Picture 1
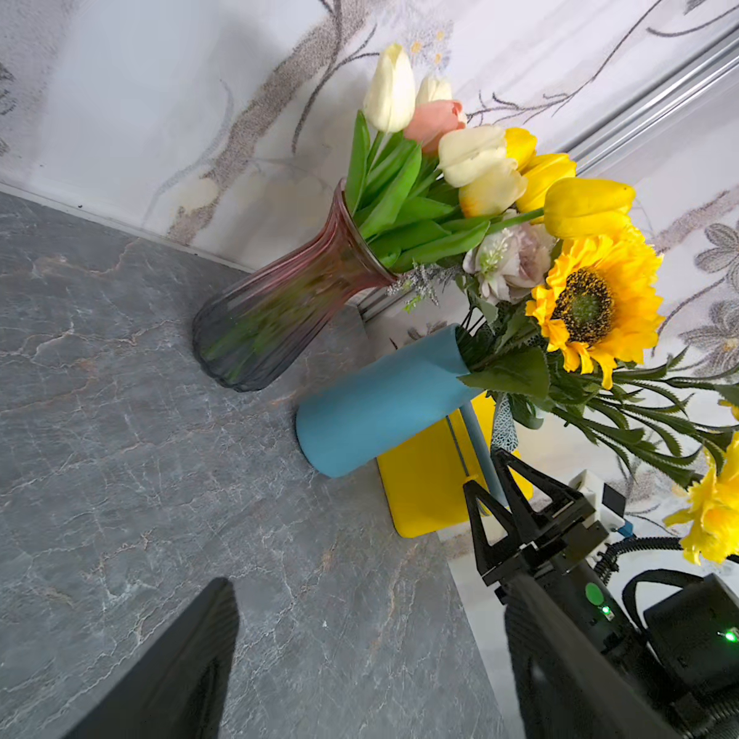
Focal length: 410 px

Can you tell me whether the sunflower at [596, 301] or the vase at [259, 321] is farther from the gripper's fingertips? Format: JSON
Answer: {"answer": "vase"}
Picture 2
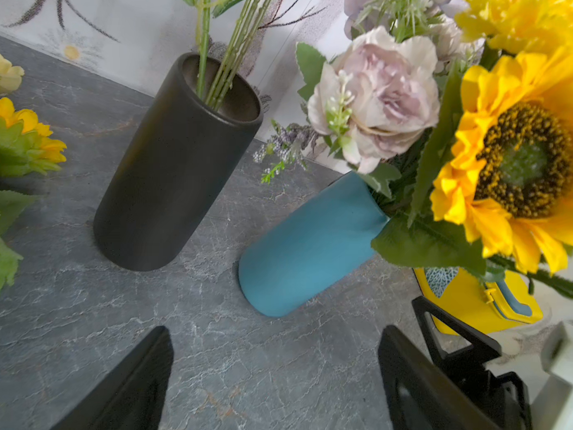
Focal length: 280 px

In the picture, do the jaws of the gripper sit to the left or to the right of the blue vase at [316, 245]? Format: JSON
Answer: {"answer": "left"}
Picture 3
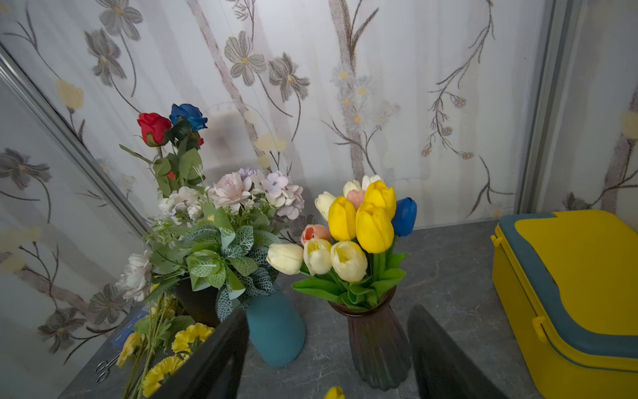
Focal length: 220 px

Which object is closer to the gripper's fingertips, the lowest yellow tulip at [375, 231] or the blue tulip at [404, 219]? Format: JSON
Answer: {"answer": "lowest yellow tulip"}
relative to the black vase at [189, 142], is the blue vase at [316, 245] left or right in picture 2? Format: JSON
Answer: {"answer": "right"}
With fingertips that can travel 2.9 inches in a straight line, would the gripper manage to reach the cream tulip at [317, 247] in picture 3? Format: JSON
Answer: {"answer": false}
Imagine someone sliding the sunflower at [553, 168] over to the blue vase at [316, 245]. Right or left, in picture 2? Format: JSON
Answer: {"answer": "left"}
